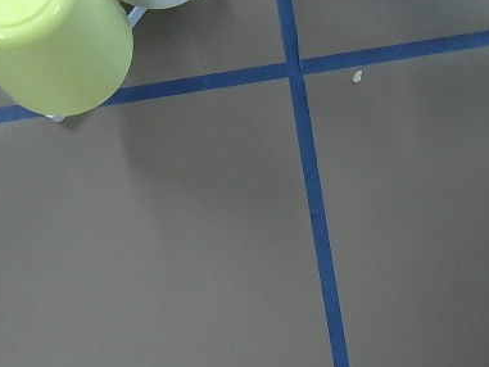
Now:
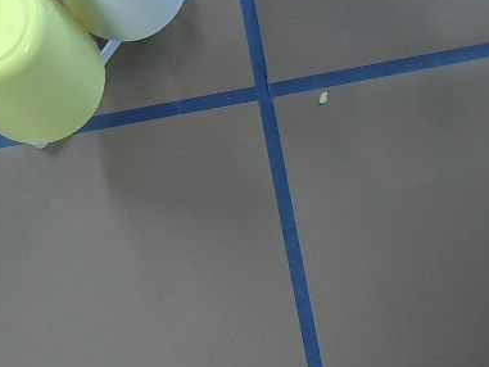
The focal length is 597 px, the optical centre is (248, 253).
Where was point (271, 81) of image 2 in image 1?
[303, 57]
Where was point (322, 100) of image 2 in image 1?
[356, 79]
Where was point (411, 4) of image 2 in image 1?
out of view
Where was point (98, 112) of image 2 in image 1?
[123, 84]
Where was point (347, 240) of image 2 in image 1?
[377, 227]
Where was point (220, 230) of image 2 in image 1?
[244, 213]
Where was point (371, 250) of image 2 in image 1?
[403, 239]
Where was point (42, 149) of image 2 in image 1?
[60, 123]
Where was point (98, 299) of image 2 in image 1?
[115, 282]
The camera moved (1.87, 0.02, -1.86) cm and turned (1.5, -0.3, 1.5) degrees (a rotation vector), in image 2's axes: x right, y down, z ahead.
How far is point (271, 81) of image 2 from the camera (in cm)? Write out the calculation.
In image 1: (303, 57)
Lens distortion: small
Corrected for the turn = (303, 57) rotated by (-1.5, 0.3, -1.5) degrees = (301, 73)
Shift in x = 301 - 271 = 30 px
Pixels from centre = 301 - 248 = 53 px
Depth = (focal length * move right - pixels from centre * move ahead) / shift = (597 * 1.87 - 53 * (-1.86)) / 30 = (1116.39 - (-98.58)) / 30 = 1214.97 / 30 = 40.5 cm
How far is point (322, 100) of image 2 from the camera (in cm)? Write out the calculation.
In image 1: (356, 79)
Lens distortion: small
Corrected for the turn = (356, 79) rotated by (-1.5, 0.3, -1.5) degrees = (354, 93)
Shift in x = 354 - 322 = 32 px
Pixels from centre = 354 - 248 = 106 px
Depth = (focal length * move right - pixels from centre * move ahead) / shift = (597 * 1.87 - 106 * (-1.86)) / 32 = (1116.39 - (-197.16)) / 32 = 1313.55 / 32 = 41.0 cm
